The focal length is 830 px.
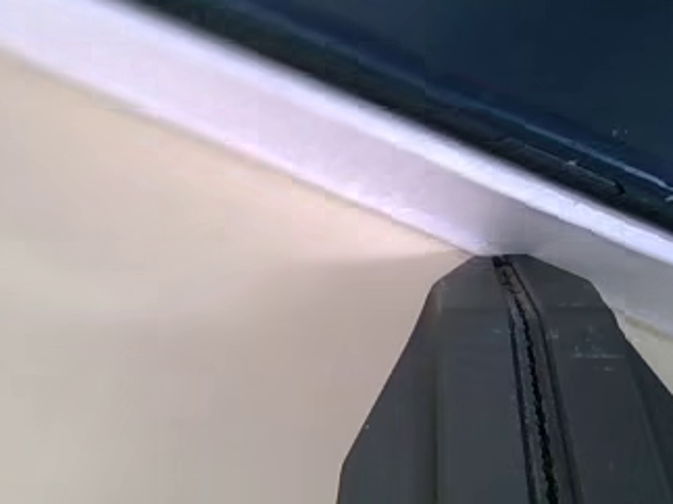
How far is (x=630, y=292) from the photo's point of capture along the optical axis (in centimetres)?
9.0

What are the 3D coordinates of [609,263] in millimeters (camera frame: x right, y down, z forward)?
(30, 1, 88)

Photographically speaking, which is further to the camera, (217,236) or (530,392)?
(217,236)

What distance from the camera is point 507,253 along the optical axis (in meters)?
0.09

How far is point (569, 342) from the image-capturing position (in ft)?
0.23

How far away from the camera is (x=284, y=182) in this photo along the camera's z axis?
0.10m

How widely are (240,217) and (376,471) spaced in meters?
0.04

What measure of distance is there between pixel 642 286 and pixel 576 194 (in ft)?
0.04

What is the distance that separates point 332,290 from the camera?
3.93 inches

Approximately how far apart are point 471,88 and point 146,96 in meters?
0.04

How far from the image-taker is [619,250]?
8.5 centimetres

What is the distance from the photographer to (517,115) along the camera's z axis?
8.4 centimetres

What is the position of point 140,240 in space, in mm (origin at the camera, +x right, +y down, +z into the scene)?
(-23, -1, 99)

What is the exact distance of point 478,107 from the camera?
8.4cm

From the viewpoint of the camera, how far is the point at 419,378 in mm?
72

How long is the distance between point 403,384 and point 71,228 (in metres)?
0.05

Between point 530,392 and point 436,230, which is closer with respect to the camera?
point 530,392

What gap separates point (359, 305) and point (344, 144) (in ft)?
0.07

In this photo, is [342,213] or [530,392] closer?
[530,392]

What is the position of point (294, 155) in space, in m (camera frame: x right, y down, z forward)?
(-0.005, -0.011, 0.094)
